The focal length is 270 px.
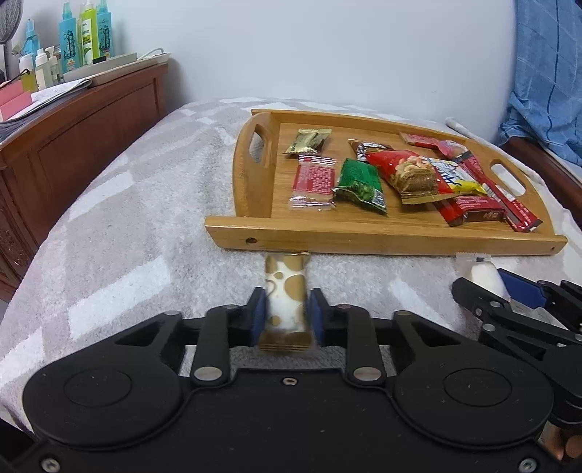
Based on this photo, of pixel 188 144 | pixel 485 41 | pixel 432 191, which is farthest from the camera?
pixel 485 41

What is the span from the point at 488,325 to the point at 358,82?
0.650 meters

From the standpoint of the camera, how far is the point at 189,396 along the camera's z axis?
0.168ft

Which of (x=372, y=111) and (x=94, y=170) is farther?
(x=372, y=111)

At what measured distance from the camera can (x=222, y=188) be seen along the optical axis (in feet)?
0.830

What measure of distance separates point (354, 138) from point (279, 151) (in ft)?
0.380

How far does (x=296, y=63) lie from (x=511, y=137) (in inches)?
24.81

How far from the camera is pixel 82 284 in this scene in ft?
0.566

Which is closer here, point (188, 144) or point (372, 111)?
point (188, 144)

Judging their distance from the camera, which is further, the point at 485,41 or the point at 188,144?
the point at 485,41

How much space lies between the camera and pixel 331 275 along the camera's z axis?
189 millimetres

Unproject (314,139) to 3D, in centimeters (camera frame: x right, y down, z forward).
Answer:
(2.9, -10.4, 30.3)

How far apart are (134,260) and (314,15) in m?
0.637

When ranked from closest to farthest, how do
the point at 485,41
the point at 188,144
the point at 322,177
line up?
the point at 322,177 → the point at 188,144 → the point at 485,41

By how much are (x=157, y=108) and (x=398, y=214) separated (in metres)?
0.570

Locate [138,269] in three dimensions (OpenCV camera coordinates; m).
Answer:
(-0.116, 0.031, 0.186)

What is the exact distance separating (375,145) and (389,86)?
445 millimetres

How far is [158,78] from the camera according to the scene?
1.626ft

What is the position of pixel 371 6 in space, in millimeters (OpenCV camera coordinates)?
(196, -531, 462)

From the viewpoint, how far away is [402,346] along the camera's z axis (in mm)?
77

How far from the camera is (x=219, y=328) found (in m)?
0.083

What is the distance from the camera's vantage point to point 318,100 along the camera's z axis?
0.638m

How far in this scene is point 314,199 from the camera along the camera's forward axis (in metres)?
0.224
